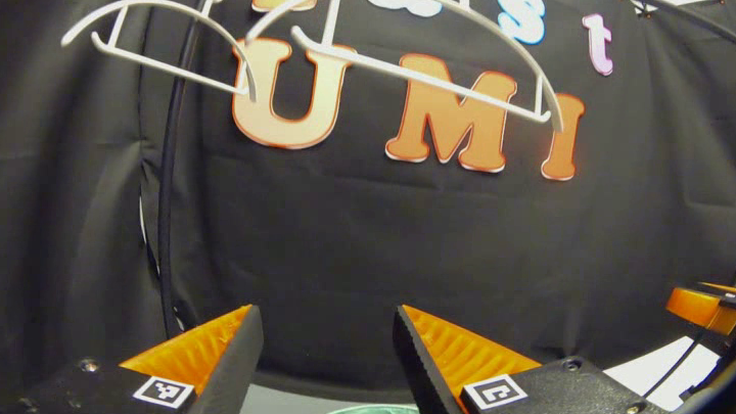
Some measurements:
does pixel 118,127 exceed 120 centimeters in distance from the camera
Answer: Nope
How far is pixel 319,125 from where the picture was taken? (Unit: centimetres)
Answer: 75.6 centimeters
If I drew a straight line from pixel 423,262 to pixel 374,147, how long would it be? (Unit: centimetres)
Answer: 39.5 centimeters
